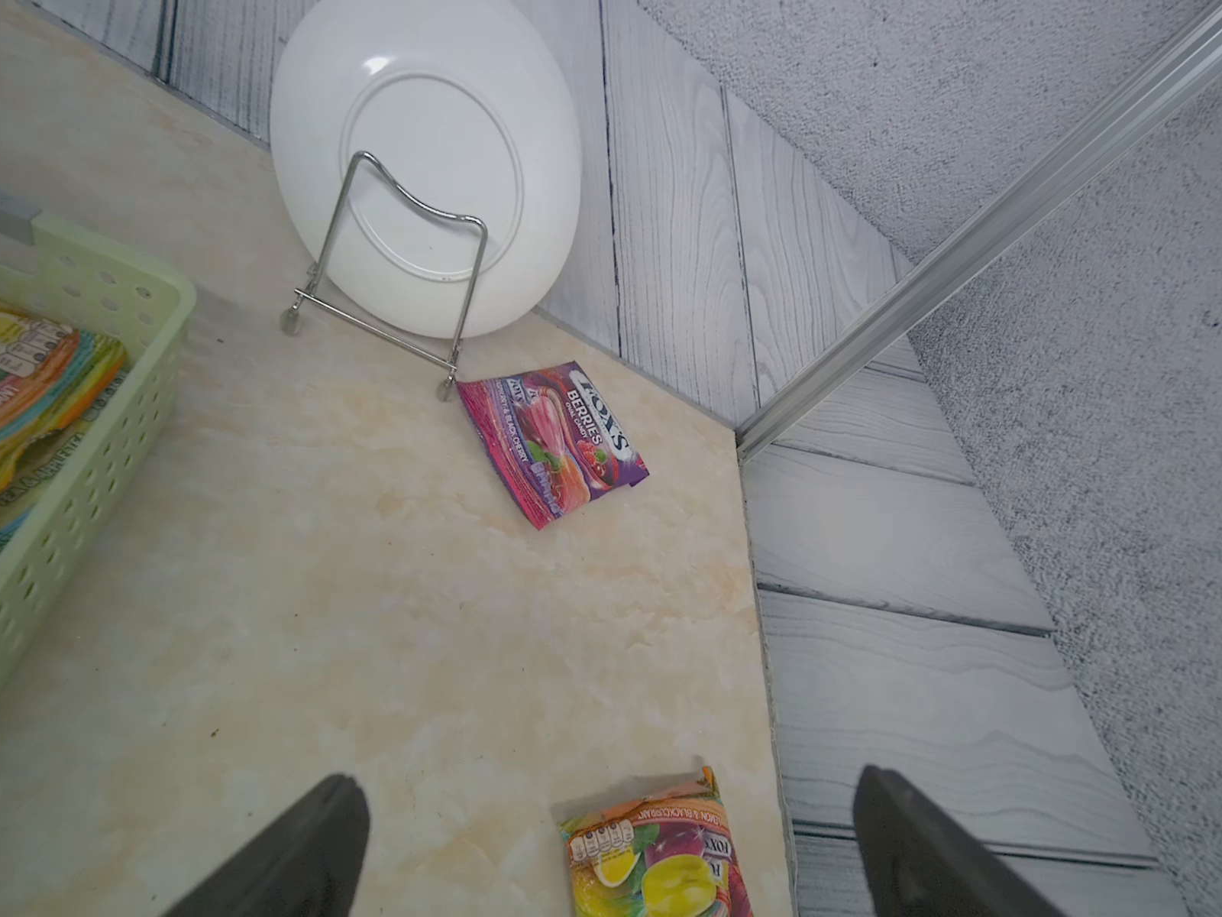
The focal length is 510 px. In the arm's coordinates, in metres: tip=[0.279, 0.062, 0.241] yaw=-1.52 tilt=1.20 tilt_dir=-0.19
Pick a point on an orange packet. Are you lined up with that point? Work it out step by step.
Orange packet: at (652, 857)
Spot straight below the gripper: (367, 866)
Offset right in the image ≈ 0.157 m
Offset up in the image ≈ 0.011 m
Image right, in the arm's axes = (cos(yaw), sin(yaw)) = (cos(-1.52), sin(-1.52)) = (0.051, -0.999)
Image up, in the arm's axes = (-sin(yaw), cos(yaw)) = (0.999, 0.051)
Move = offset right · image right + offset up · image up = 0.157 · (0.051, -0.999) + 0.011 · (0.999, 0.051) = (0.019, -0.156) m
Goal = tip + move = (0.279, 0.062) + (0.019, -0.156) = (0.298, -0.094) m
Distance to move = √(0.019² + (-0.156)²) = 0.157 m
Lined up (within 0.02 m)? 0.157 ≥ 0.02, so no
